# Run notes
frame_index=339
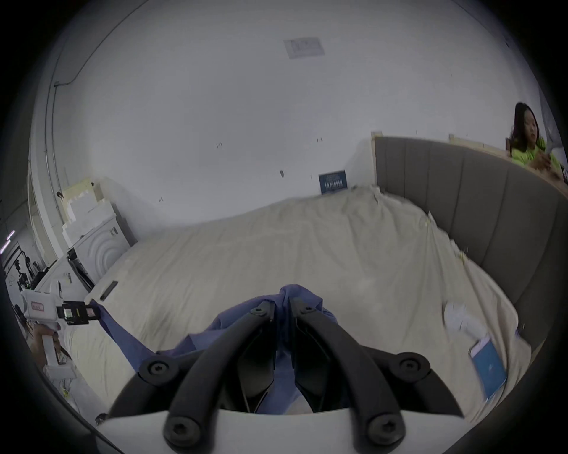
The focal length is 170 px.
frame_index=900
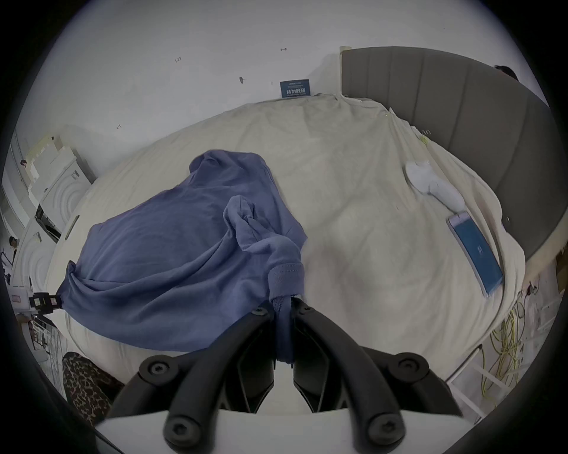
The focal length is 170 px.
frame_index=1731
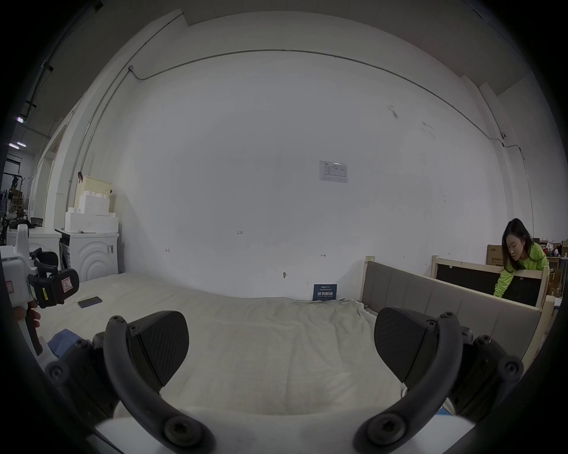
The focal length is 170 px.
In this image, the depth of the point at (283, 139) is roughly 1.22 m.
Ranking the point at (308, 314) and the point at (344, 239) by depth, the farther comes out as the point at (344, 239).
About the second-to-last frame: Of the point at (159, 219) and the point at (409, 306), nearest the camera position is the point at (409, 306).
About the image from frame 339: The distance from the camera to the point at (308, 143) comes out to 0.93 m.
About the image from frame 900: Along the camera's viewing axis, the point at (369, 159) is 0.29 m out.
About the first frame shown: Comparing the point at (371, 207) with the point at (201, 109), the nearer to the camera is the point at (371, 207).
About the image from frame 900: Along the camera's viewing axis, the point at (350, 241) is 0.20 m out.
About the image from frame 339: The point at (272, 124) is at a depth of 0.88 m.
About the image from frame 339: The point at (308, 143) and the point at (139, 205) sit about 1.49 m from each other.
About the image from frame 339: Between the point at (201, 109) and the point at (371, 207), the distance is 1.13 m.
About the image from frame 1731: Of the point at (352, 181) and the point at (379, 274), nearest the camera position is the point at (379, 274).
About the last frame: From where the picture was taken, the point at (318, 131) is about 1.23 m away.
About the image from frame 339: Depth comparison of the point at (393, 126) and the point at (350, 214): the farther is the point at (393, 126).
